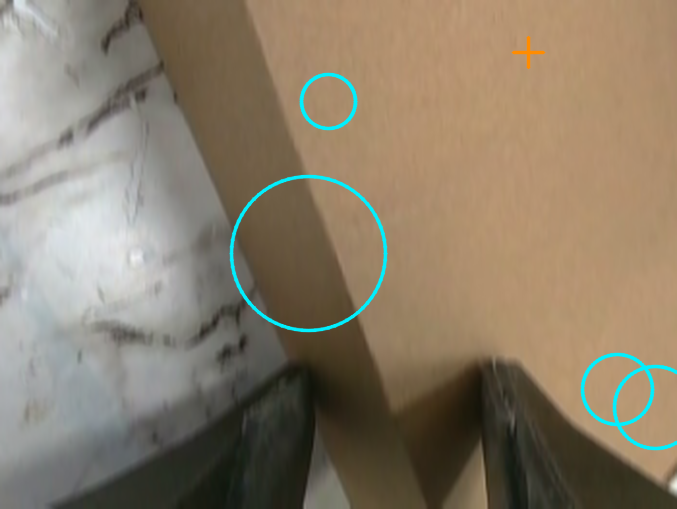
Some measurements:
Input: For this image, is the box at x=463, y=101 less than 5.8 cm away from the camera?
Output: No.
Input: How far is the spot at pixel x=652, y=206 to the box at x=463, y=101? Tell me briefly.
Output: Close to 7.0 cm.
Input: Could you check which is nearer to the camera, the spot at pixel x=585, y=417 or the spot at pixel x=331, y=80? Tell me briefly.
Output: The spot at pixel x=331, y=80 is the nearer one.
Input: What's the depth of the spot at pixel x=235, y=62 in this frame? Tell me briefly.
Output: Maybe 11.3 cm.
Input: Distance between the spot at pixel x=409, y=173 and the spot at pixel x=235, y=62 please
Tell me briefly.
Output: roughly 3.2 cm
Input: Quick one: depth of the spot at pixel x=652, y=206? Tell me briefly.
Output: I'd say 17.4 cm.
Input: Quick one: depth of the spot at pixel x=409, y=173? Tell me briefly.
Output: The spot at pixel x=409, y=173 sits about 12.5 cm away.
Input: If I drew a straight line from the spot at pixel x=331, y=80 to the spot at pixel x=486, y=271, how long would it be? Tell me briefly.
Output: It's about 4.8 cm.
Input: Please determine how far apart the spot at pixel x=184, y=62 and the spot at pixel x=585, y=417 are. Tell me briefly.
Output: About 11.2 cm.
